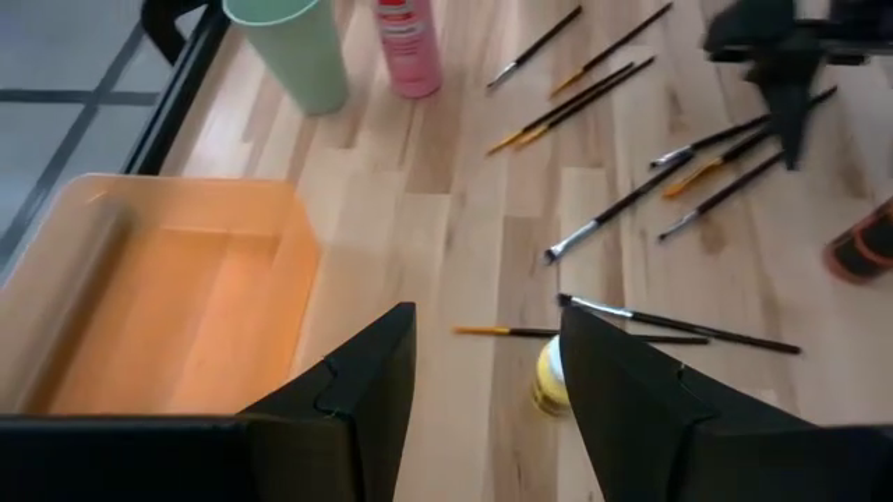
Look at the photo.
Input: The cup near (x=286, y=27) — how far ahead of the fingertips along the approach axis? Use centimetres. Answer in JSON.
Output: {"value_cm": 27.5}
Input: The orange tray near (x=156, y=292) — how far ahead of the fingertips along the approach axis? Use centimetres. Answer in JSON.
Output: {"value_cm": 23.0}
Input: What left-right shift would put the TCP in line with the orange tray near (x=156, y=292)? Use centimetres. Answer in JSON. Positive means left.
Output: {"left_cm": 24.5}
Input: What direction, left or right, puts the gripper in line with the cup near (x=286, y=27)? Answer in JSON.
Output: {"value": "left"}
